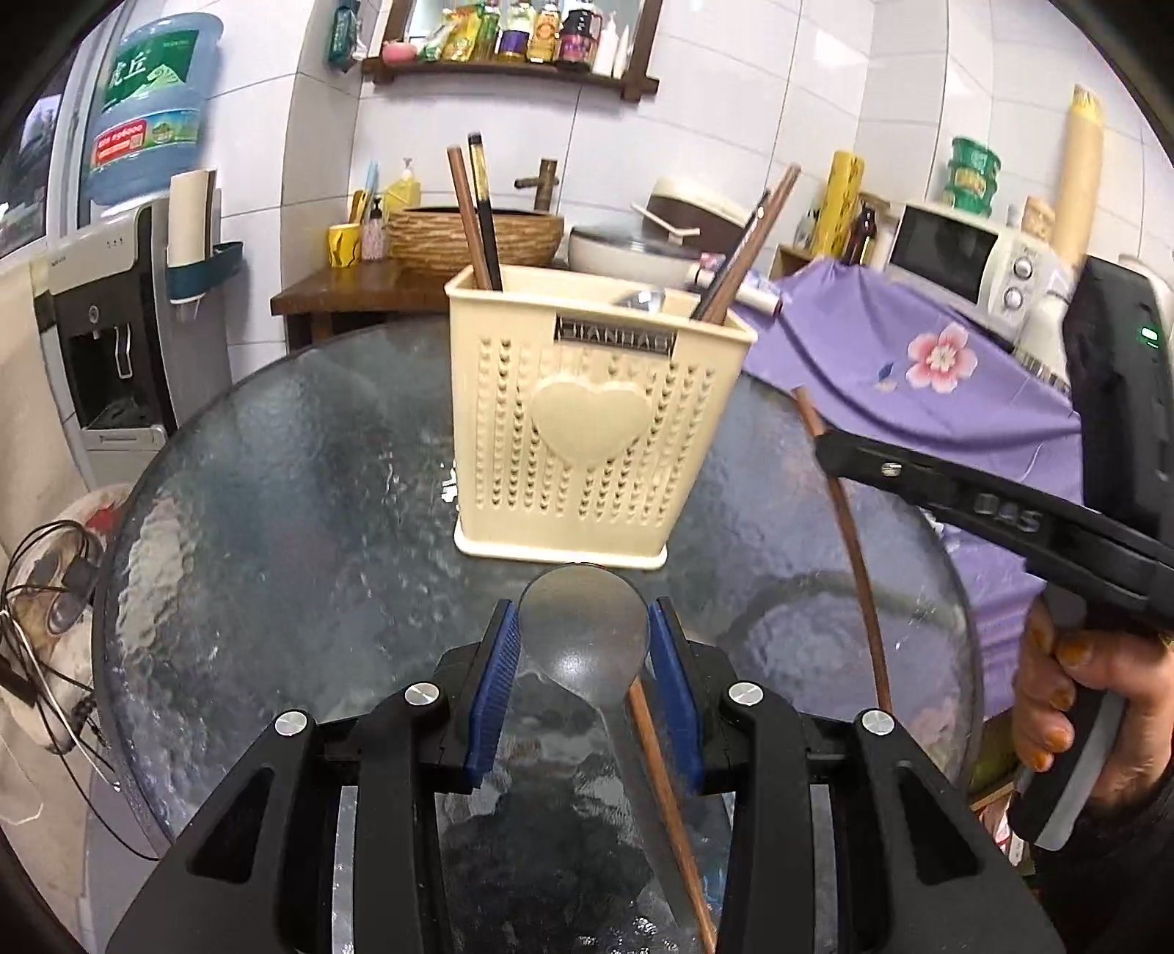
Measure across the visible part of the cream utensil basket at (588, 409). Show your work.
Real size ≈ 12.9 cm
Edges: (453, 408), (715, 429)
Apparent size = √((715 − 453)² + (429 − 408)²) = 263 px
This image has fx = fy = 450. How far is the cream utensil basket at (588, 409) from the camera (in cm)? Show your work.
Distance from the camera = focal length × real size ÷ apparent size = 450 × 12.9 ÷ 263 = 22.1 cm
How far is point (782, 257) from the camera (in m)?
1.187
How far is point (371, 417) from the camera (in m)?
0.373
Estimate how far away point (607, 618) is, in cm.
12.2
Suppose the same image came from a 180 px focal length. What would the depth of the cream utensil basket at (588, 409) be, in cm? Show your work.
Distance from the camera = focal length × real size ÷ apparent size = 180 × 12.9 ÷ 263 = 8.8 cm
